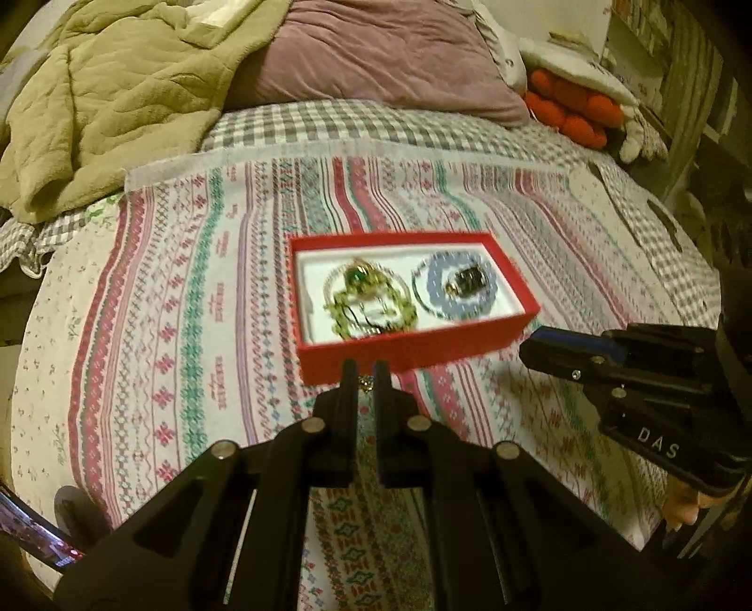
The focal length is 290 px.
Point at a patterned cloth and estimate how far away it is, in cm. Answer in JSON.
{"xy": [163, 368], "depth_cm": 18.2}
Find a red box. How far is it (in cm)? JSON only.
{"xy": [408, 351], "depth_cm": 18.2}
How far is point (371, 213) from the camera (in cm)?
32.1
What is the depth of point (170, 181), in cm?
29.5
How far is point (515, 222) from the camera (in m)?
0.346
